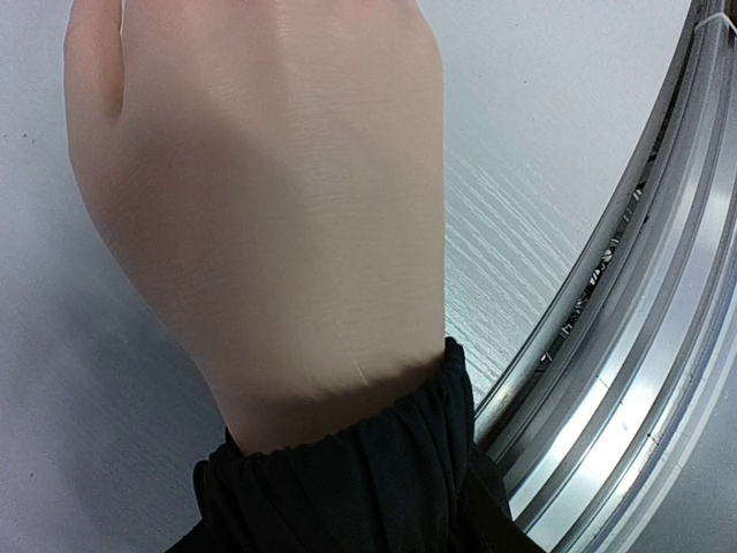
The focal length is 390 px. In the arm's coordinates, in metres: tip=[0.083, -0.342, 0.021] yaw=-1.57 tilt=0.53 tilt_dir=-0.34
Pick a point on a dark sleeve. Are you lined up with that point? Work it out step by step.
Dark sleeve: pixel (347, 485)
Going straight down, the gripper lands at: (343, 443)
Gap right in the picture ≈ -0.009 m
Gap up in the picture ≈ 0.018 m (as if seen from straight overhead; perspective puts the point's pixel below the landing spot)
Picture right, in the arm's axes = (cos(yaw), sin(yaw)) = (cos(-1.57), sin(-1.57)) = (0.001, -1.000)
Picture up, in the arm's axes = (-sin(yaw), cos(yaw)) = (1.000, 0.001)
Move = gap right * picture right + gap up * picture up = -0.009 * (0.001, -1.000) + 0.018 * (1.000, 0.001) = (0.018, 0.009) m
Goal = tip + move = (0.083, -0.342) + (0.018, 0.009) = (0.101, -0.333) m
Length of the move = sqrt(0.018^2 + 0.009^2) = 0.02012 m
Lined up (within 0.02 m)? 0.02012 >= 0.02, so no
